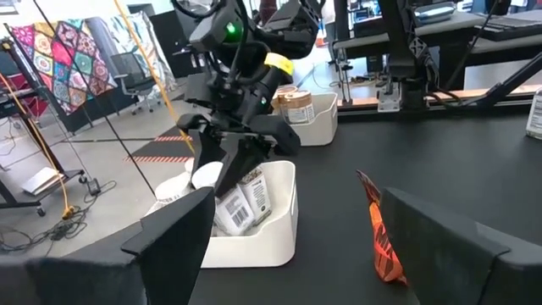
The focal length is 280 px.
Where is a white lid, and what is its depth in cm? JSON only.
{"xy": [206, 174], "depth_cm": 33.3}
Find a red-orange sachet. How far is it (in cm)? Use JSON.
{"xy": [388, 267], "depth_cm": 28.7}
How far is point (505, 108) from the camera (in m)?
0.578
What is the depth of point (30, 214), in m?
2.403
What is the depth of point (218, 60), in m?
0.346
